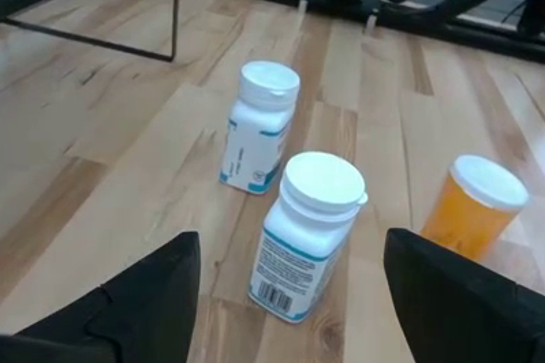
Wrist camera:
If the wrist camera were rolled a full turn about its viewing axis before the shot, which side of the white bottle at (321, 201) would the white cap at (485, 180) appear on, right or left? right
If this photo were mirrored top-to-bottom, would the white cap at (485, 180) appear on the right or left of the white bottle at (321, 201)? right
